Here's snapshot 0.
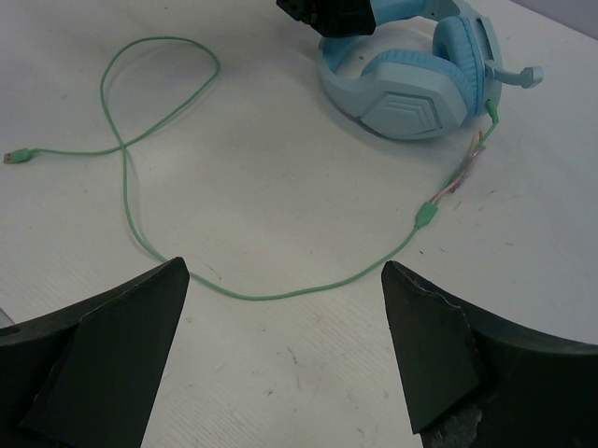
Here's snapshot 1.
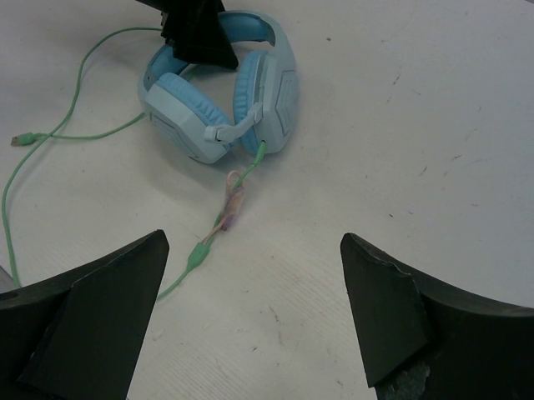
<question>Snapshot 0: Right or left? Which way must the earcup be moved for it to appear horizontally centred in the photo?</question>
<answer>left</answer>
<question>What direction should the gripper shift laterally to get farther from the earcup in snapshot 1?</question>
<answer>right</answer>
